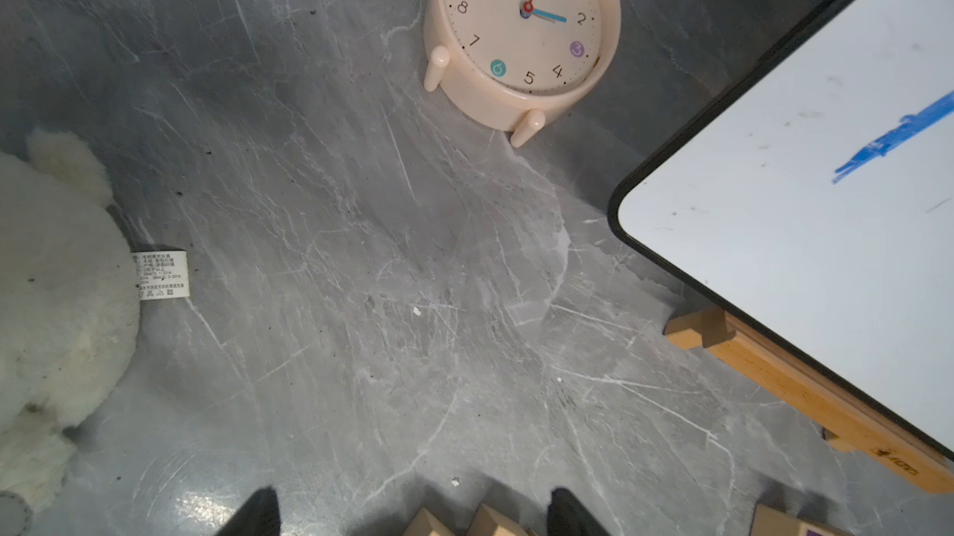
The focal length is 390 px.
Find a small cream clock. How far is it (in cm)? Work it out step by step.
Location: (524, 10)
Opposite edges: (425, 44), (617, 44)
Apparent span = 617 - 425 = 192 px
Real span ≈ 12.2 cm
Distance = focal length * real span / apparent span = 390 * 12.2 / 192 = 24.8 cm
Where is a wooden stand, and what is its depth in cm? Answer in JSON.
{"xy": [712, 329], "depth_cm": 23.4}
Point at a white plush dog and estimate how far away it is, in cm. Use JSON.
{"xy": [9, 266], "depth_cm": 13.4}
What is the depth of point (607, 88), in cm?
28.8
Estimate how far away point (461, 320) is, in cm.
25.3
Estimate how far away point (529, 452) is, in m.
0.254
